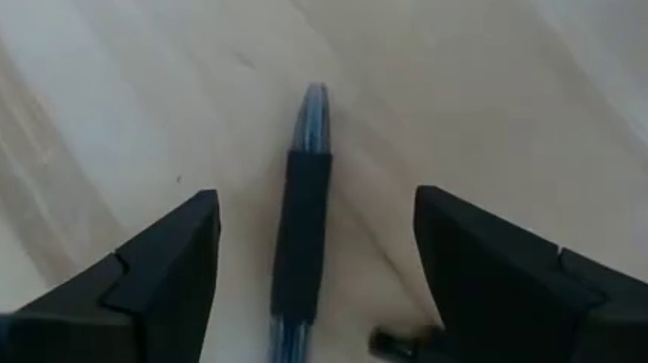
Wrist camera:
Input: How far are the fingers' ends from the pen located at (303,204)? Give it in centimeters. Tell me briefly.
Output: The separation between the fingertips and the pen located at (303,204) measures 0.5 centimeters.
